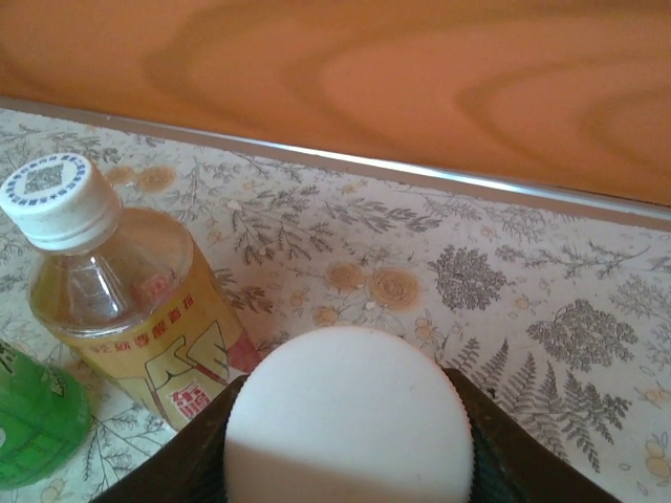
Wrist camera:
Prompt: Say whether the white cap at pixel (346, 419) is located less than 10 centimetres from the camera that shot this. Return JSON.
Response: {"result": true}

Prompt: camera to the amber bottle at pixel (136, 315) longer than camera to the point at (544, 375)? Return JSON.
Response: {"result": false}

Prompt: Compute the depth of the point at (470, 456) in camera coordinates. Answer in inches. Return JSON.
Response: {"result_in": 2.6}

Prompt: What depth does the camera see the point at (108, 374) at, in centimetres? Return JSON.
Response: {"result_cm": 17.2}

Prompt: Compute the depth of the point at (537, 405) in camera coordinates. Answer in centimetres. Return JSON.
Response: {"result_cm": 26.1}

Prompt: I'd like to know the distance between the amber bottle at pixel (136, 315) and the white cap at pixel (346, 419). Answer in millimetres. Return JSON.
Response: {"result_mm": 114}

